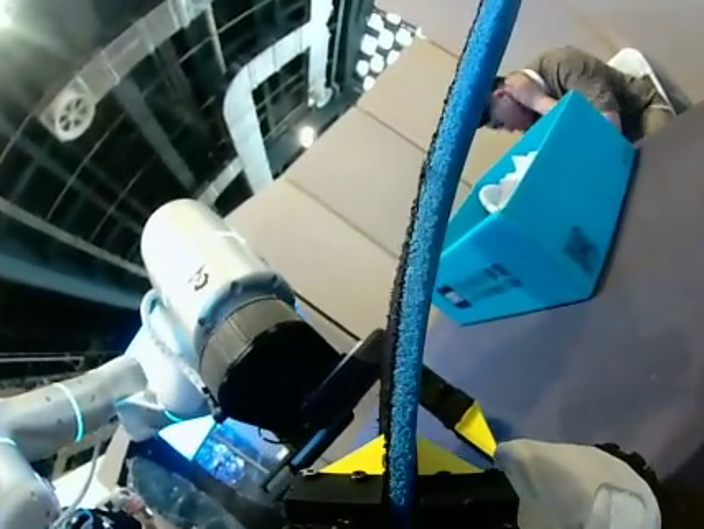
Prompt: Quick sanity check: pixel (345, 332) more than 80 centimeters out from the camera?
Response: yes

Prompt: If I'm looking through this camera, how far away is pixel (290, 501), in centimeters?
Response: about 6.6 centimeters

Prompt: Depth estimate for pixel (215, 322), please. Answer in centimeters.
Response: about 23.4 centimeters

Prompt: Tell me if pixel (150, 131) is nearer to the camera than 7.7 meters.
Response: yes

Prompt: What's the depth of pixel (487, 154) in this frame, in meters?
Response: about 2.394 meters

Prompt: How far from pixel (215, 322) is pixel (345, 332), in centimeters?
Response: about 170.2 centimeters

